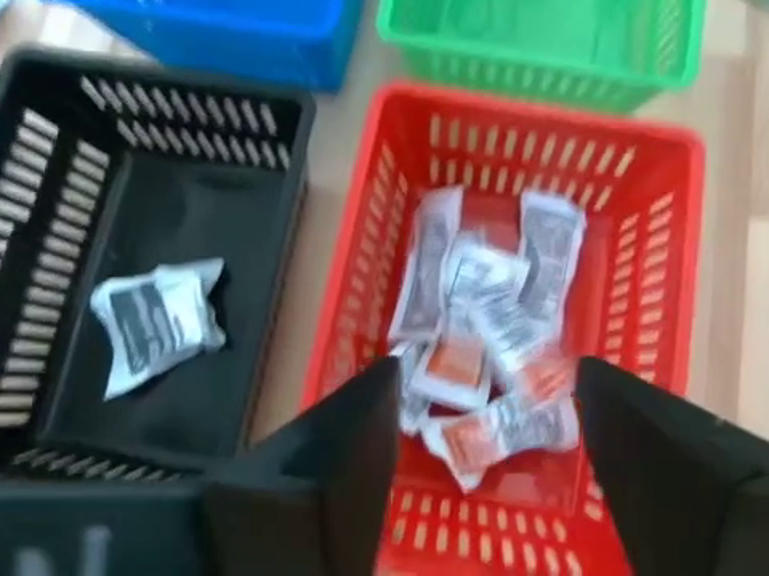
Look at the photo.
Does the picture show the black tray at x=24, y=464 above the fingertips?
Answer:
No.
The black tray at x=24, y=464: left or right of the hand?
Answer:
Left.
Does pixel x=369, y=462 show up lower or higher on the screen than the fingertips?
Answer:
Lower.
